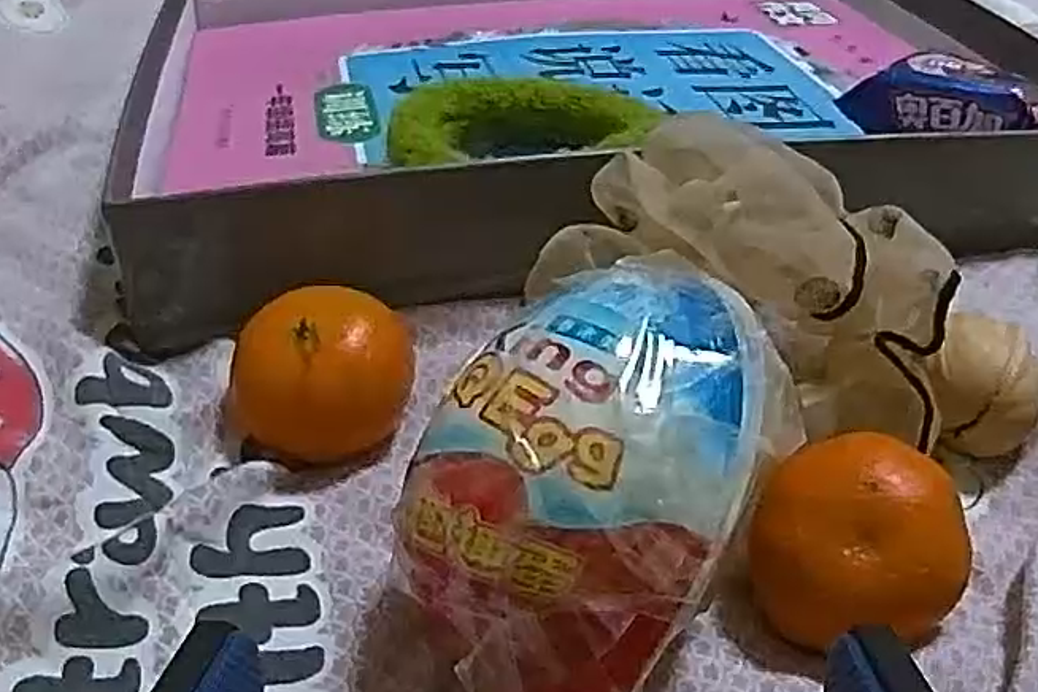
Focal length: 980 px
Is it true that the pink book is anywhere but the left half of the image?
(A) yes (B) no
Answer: B
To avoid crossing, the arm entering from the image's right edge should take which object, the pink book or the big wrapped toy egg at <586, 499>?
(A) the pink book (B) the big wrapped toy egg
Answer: B
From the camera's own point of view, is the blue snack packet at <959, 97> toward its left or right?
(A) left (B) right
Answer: B
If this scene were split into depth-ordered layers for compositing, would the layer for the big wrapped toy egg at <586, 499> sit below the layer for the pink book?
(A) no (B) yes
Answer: A
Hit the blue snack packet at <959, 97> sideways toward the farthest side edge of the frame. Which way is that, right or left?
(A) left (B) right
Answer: A
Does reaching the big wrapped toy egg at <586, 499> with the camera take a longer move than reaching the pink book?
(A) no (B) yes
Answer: A
